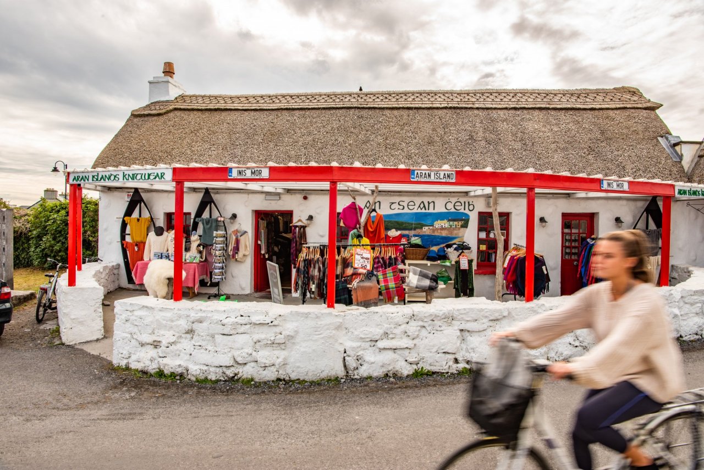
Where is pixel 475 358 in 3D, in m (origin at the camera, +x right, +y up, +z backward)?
(1.59, -1.59, -5.48)

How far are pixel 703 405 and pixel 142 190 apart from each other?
35.6 ft

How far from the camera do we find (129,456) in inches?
139

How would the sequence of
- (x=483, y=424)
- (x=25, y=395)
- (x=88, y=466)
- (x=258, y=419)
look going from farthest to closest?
1. (x=25, y=395)
2. (x=258, y=419)
3. (x=88, y=466)
4. (x=483, y=424)

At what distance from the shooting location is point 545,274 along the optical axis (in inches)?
313

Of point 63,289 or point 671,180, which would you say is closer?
point 63,289

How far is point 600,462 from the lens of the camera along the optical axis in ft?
10.8

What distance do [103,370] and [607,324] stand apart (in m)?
6.03

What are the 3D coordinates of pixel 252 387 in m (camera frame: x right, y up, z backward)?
(-1.19, -1.82, -5.09)

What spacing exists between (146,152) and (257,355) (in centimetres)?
798

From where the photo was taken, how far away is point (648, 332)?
2.15 m

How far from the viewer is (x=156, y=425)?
413 centimetres

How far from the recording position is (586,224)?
10172 millimetres

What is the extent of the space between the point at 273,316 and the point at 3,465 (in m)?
2.68

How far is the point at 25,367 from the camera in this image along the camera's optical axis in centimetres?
597

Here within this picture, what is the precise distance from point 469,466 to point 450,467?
124mm

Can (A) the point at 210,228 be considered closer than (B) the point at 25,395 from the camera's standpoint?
No

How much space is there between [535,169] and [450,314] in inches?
227

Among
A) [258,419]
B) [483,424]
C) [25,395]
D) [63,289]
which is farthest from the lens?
[63,289]

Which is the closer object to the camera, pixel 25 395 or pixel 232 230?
pixel 25 395

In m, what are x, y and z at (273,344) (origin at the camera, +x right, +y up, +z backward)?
(-0.96, -1.33, -5.20)

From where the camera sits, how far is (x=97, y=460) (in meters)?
3.46

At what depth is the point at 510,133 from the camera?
1081 cm
